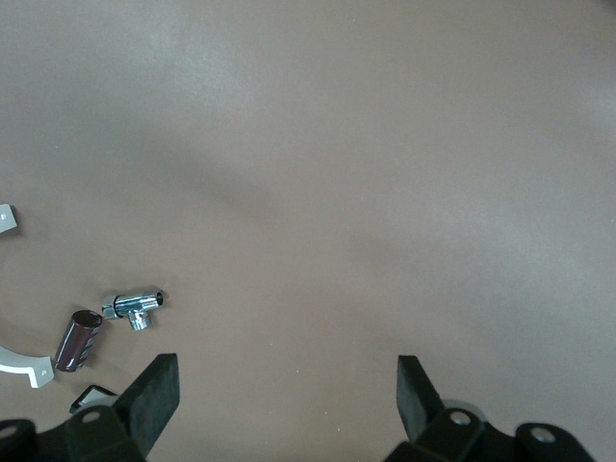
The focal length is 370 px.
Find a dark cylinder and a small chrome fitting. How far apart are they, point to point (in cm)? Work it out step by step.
Dark cylinder: at (84, 324), depth ≈ 38.6 cm
Small chrome fitting: at (136, 305), depth ≈ 38.2 cm
Offset across the image ≈ 6.1 cm
Depth offset = 38.6 − 38.2 = 0.4 cm
Distance = √(offset across the image² + depth offset²) = √(6.1² + 0.4²) = 6.1 cm
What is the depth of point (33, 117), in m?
0.37
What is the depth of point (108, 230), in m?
0.39
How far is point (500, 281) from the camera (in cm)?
37.6
